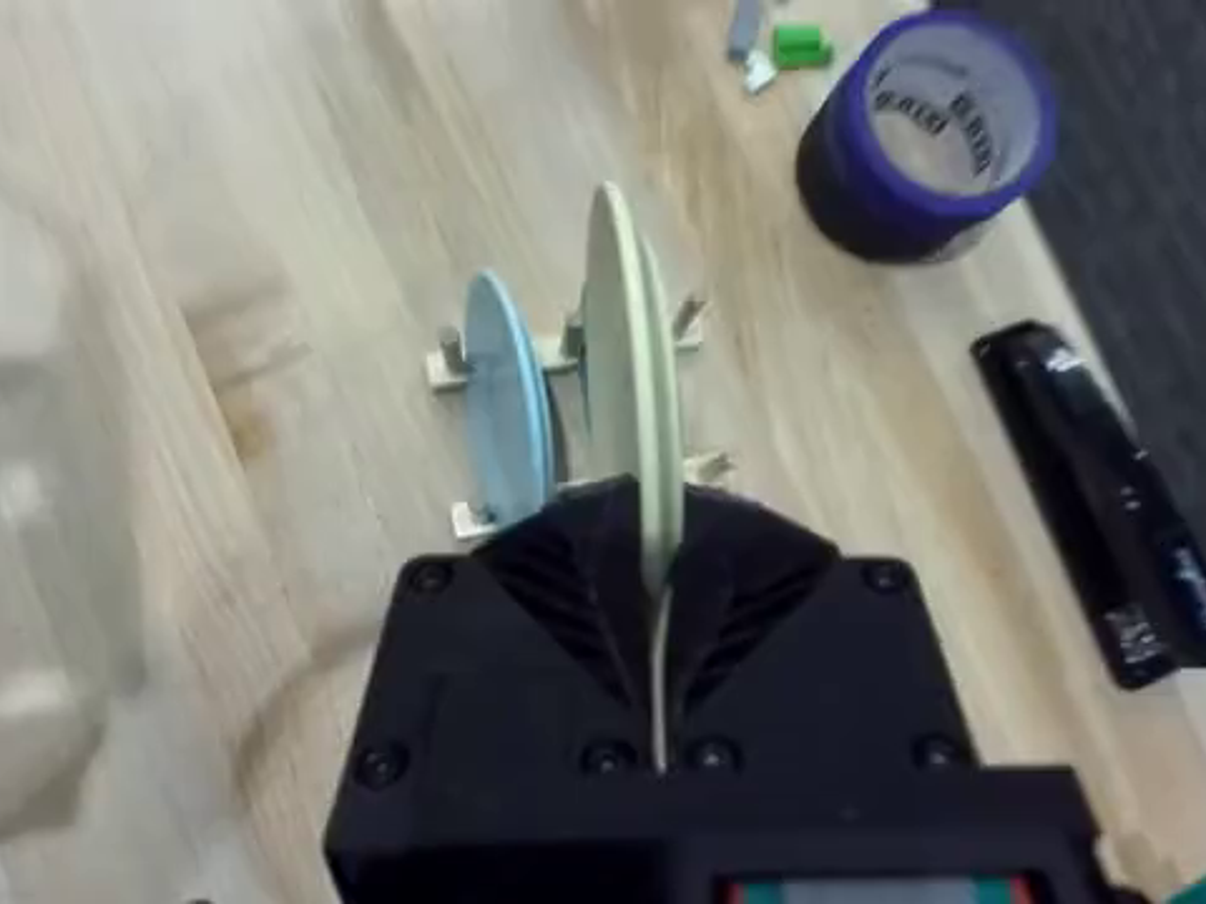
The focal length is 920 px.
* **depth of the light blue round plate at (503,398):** 34.8 centimeters
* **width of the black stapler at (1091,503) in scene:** 5.7 centimeters
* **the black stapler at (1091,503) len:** 16.9 centimeters
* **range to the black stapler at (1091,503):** 42.7 centimeters
